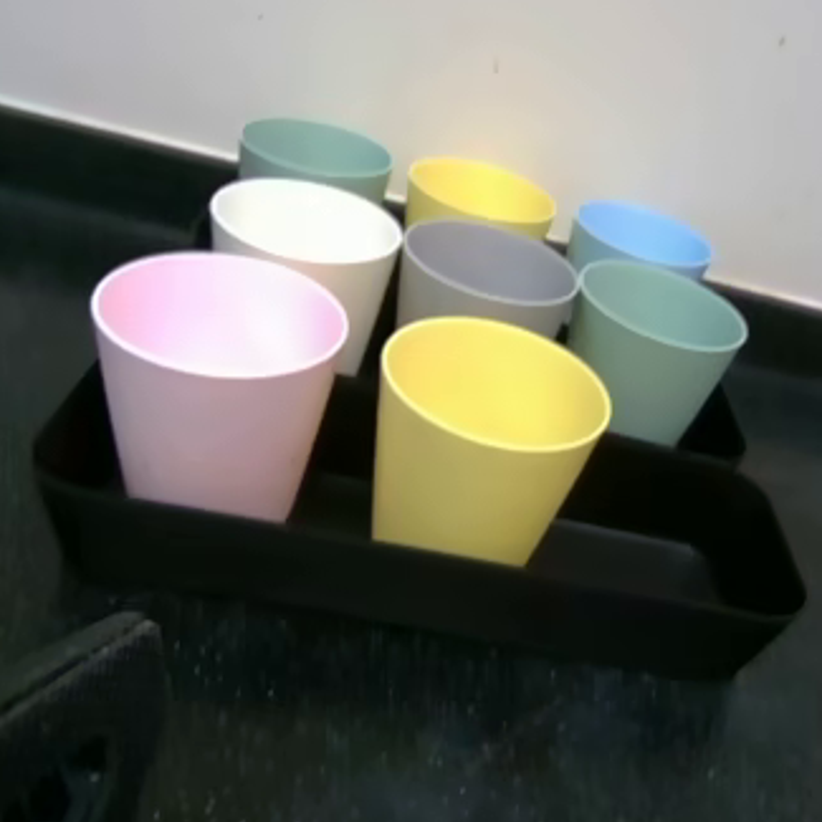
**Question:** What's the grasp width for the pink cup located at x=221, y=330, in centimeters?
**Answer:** 6.8 cm

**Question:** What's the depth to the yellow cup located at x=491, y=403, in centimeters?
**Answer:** 32.9 cm

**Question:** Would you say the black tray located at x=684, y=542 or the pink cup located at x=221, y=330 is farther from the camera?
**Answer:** The black tray

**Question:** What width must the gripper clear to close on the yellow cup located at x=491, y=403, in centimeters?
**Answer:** 7.0 cm

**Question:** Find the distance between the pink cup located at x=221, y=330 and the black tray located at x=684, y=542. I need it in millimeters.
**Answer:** 226 mm

